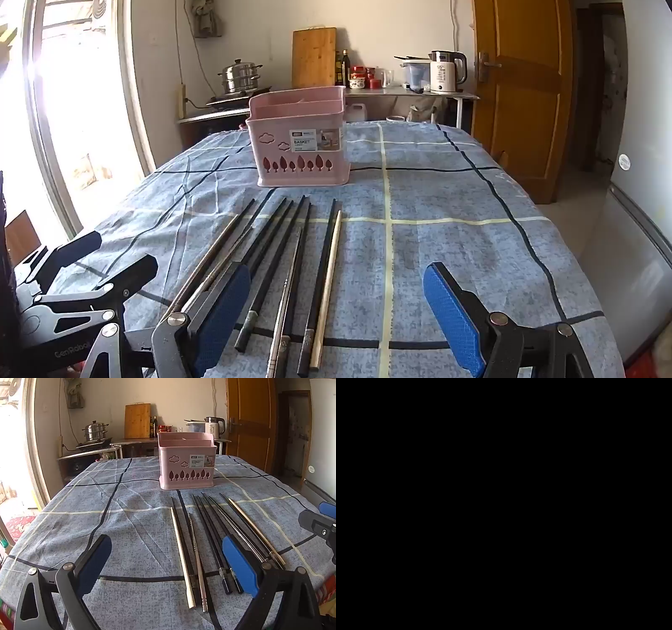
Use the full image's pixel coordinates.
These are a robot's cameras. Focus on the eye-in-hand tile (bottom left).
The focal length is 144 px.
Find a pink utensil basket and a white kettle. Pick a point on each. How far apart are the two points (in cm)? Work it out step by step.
Pink utensil basket: at (187, 462), depth ≈ 34.8 cm
White kettle: at (213, 425), depth ≈ 124.3 cm
Offset across the image ≈ 73.1 cm
Depth offset = 124.3 - 34.8 = 89.5 cm
Distance = √(offset across the image² + depth offset²) = √(73.1² + 89.5²) = 115.6 cm
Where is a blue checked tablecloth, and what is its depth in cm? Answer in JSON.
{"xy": [126, 519], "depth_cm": 25.8}
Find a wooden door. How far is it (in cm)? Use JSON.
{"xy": [249, 409], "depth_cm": 124.1}
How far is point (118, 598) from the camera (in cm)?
12.4
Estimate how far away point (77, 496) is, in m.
0.345
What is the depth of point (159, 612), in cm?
11.2
